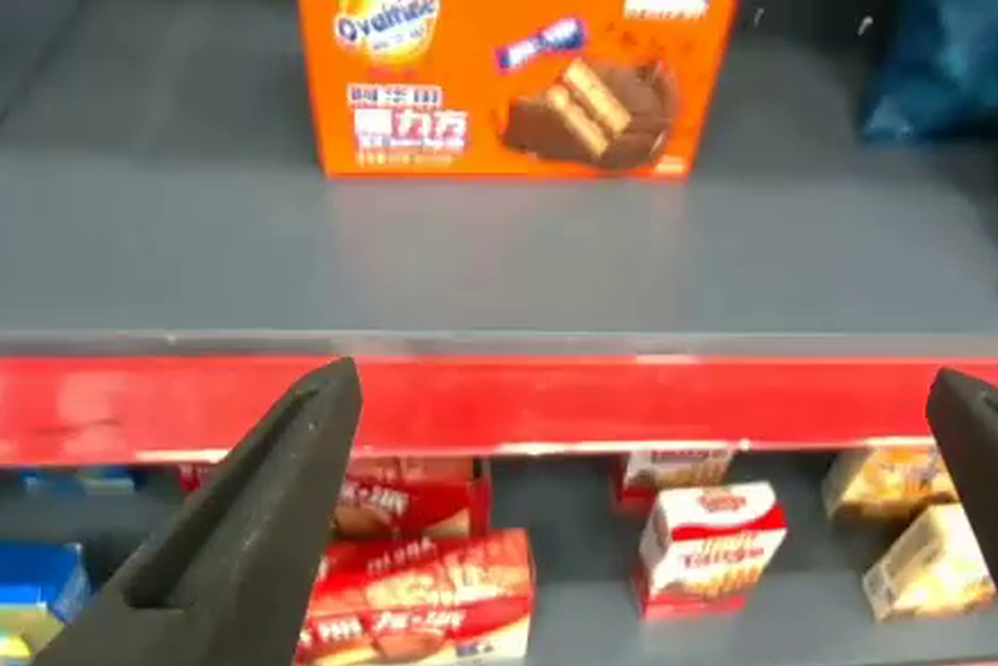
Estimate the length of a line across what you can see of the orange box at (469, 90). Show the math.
Real size ≈ 16.2 cm
Edges: (310, 90), (712, 90)
Size in the image = 712 - 310 = 402 px
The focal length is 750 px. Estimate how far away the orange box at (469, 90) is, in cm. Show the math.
Distance from the camera = focal length × real size / size in the image = 750 × 16.2 / 402 = 30.2 cm
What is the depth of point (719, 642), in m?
0.623
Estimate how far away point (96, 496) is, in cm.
62.5
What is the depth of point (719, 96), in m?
0.405
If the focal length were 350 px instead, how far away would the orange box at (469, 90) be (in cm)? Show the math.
Distance from the camera = focal length × real size / size in the image = 350 × 16.2 / 402 = 14.1 cm
